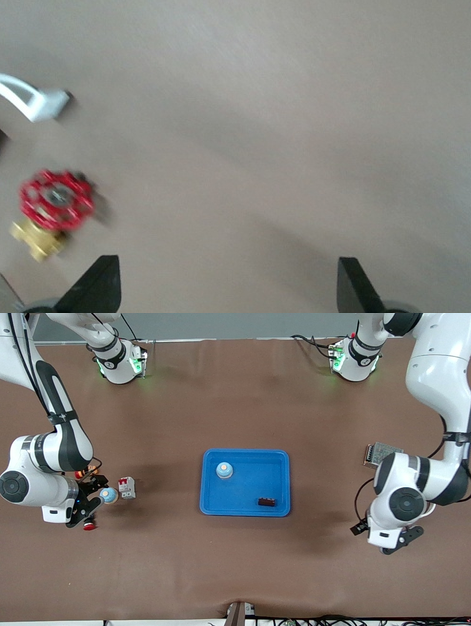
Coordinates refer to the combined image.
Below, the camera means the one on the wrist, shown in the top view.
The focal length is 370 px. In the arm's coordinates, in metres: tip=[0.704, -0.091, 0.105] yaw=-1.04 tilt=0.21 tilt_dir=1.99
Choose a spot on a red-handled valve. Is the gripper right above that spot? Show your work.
Red-handled valve: pixel (55, 200)
Going straight down, the gripper lands at: (268, 212)
Gap right in the picture ≈ -0.154 m
Gap up in the picture ≈ 0.012 m
Picture right, in the arm's axes = (cos(yaw), sin(yaw)) = (cos(-1.04), sin(-1.04)) = (0.506, -0.862)
Picture up, in the arm's axes = (-sin(yaw), cos(yaw)) = (0.862, 0.506)
Move = gap right * picture right + gap up * picture up = -0.154 * (0.506, -0.862) + 0.012 * (0.862, 0.506) = (-0.068, 0.139) m
New position = tip + move = (0.704, -0.091) + (-0.068, 0.139) = (0.636, 0.048) m
Distance to move = sqrt((-0.068)^2 + 0.139^2) = 0.155 m
Lined up (within 0.02 m)? 0.155 >= 0.02, so no
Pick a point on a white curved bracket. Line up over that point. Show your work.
White curved bracket: pixel (1, 85)
Going straight down, the gripper lands at: (268, 212)
Gap right in the picture ≈ -0.202 m
Gap up in the picture ≈ 0.099 m
Picture right, in the arm's axes = (cos(yaw), sin(yaw)) = (cos(-1.04), sin(-1.04)) = (0.506, -0.862)
Picture up, in the arm's axes = (-sin(yaw), cos(yaw)) = (0.862, 0.506)
Move = gap right * picture right + gap up * picture up = -0.202 * (0.506, -0.862) + 0.099 * (0.862, 0.506) = (-0.017, 0.224) m
New position = tip + move = (0.704, -0.091) + (-0.017, 0.224) = (0.687, 0.133) m
Distance to move = sqrt((-0.017)^2 + 0.224^2) = 0.225 m
Lined up to begin with (within 0.02 m)? 0.225 >= 0.02, so no
